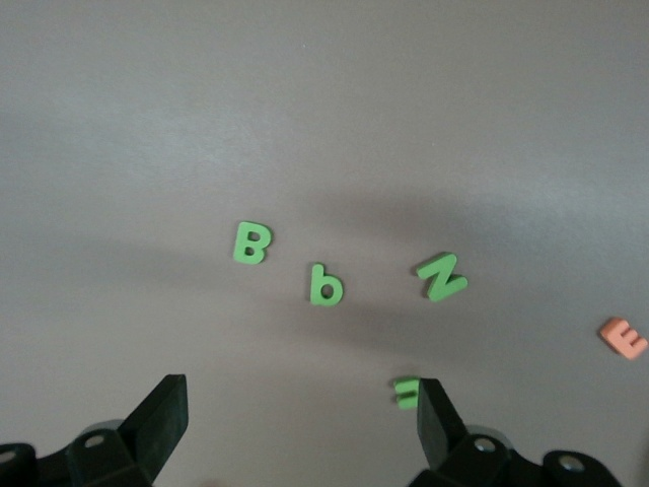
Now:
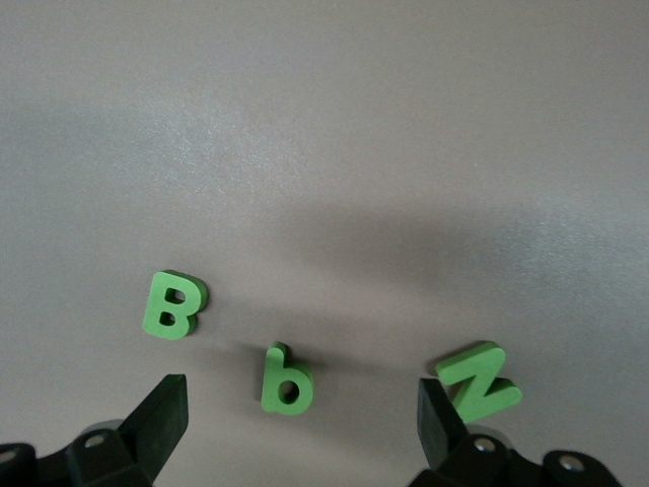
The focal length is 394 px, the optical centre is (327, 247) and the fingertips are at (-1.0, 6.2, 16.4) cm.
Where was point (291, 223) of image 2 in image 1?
[322, 194]
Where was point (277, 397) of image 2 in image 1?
[320, 295]
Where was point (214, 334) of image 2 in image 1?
[278, 259]
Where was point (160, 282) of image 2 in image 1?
[244, 228]
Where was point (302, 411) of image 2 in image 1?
[336, 303]
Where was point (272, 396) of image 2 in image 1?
[317, 294]
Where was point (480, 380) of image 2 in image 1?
[442, 275]
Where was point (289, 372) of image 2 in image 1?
[327, 279]
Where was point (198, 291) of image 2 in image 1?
[268, 233]
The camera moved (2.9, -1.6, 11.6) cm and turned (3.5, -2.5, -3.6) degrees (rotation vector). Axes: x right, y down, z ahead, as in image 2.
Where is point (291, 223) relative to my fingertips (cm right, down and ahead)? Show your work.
Same point in image 1: (322, 194)
Lens distortion: small
With the camera's turn undone = (322, 194) rotated by (-3.5, 2.5, 3.6) degrees = (342, 219)
Disparity in x = 342 - 291 = 51 px
Pixels from centre = 342 - 327 = 15 px
Depth = (focal length · move right - pixels from centre · move ahead) / disparity = (394 · 2.9 - 15 · 11.6) / 51 = (1142.6 - 174) / 51 = 968.6 / 51 = 19.0 cm
Right of the camera = (x - centre x) · depth / focal length = (291 - 327) · 19.0 / 394 = -1.7 cm
Down from the camera = (y - centre y) · depth / focal length = (223 - 247) · 19.0 / 394 = -1.2 cm
From the fingertips = (right, down, depth) - fingertips = (-1.7, -1.2, 19.0) - (-1.0, 6.2, 16.4) = (-0.7, -7.4, 2.6) cm
Would the fingertips close on that exact spot? no
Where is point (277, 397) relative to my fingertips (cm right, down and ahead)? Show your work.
Same point in image 1: (320, 295)
Lens distortion: small
With the camera's turn undone = (320, 295) rotated by (-3.5, 2.5, 3.6) degrees = (333, 320)
Disparity in y = 320 - 397 = -77 px
Pixels from centre = 320 - 247 = 73 px
Depth = (focal length · move down - pixels from centre · move ahead) / disparity = (394 · (-1.6) - 73 · 11.6) / (-77) = (-630.4 - 846.8) / (-77) = -1477.2 / (-77) = 19.2 cm
Right of the camera = (x - centre x) · depth / focal length = (277 - 327) · 19.2 / 394 = -2.4 cm
Down from the camera = (y - centre y) · depth / focal length = (397 - 247) · 19.2 / 394 = 7.3 cm
From the fingertips = (right, down, depth) - fingertips = (-2.4, 7.3, 19.2) - (-1.0, 6.2, 16.4) = (-1.4, 1.1, 2.8) cm
Would the fingertips close on that exact spot? no
